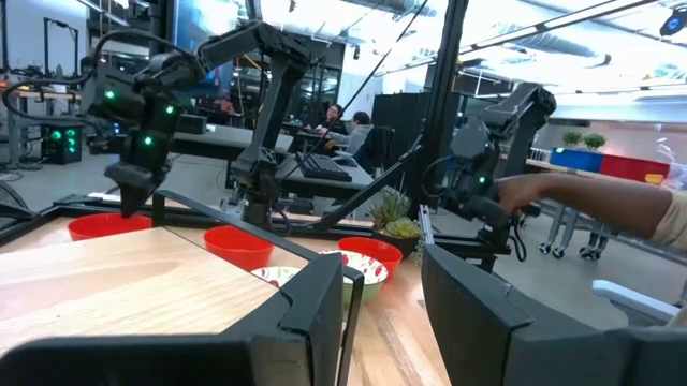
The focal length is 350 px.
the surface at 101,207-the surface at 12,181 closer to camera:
the surface at 101,207
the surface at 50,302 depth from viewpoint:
17.6 centimetres
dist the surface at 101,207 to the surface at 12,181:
350.9 centimetres
